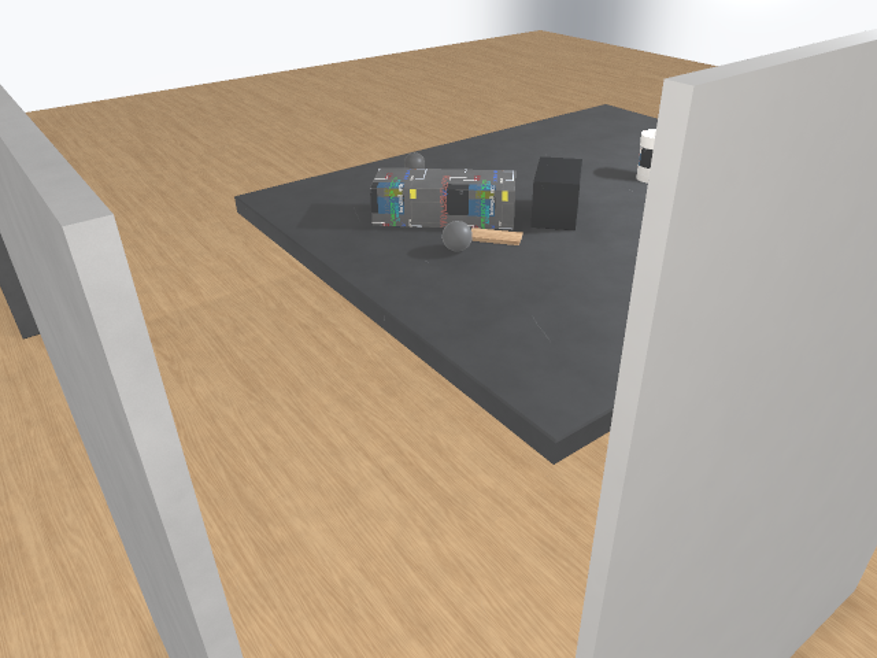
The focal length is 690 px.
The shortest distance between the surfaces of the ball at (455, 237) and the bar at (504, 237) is 1.5 cm.
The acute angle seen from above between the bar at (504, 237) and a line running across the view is 15°.
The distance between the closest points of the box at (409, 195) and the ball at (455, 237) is 4.7 cm.
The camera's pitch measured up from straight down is 57°.
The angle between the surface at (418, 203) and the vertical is 0°.
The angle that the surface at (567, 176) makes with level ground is 1°.
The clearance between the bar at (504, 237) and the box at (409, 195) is 0.8 cm.
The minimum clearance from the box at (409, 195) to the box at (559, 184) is 2.4 cm.
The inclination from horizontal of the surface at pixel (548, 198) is 90°.
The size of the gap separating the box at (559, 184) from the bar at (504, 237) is 3.1 cm.
